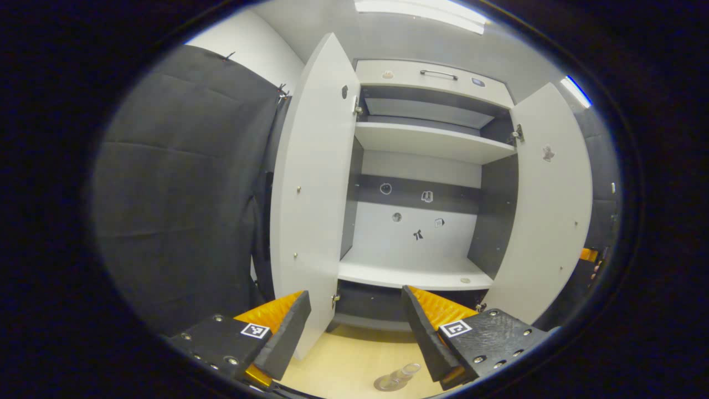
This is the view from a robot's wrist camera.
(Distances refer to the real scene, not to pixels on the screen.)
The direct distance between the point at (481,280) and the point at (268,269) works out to 109.7 cm.
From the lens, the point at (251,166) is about 89.9 cm away.
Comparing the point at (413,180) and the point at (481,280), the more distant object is the point at (413,180).
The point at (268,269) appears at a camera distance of 92.8 cm.
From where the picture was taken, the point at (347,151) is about 38.7 cm away.
